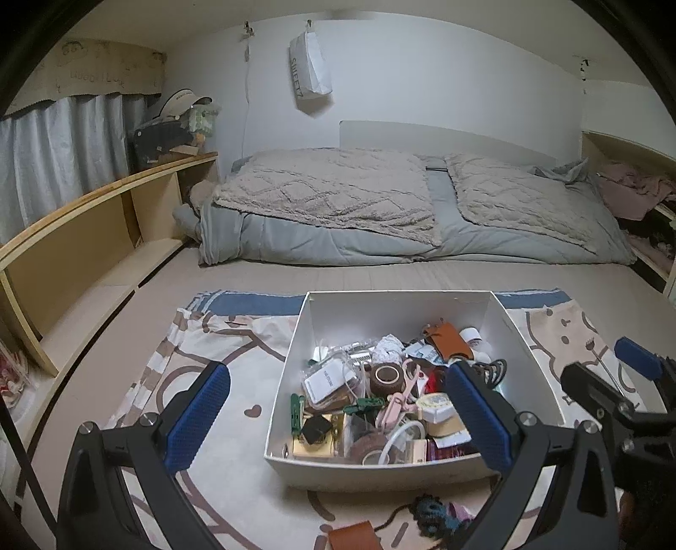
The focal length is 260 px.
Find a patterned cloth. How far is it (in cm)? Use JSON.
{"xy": [237, 339], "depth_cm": 42.3}
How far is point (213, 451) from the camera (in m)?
0.26
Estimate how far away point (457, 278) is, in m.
0.65
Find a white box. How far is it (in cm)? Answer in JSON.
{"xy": [296, 364], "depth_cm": 31.8}
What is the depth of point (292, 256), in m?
0.70
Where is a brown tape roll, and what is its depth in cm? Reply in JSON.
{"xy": [385, 375], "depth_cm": 30.3}
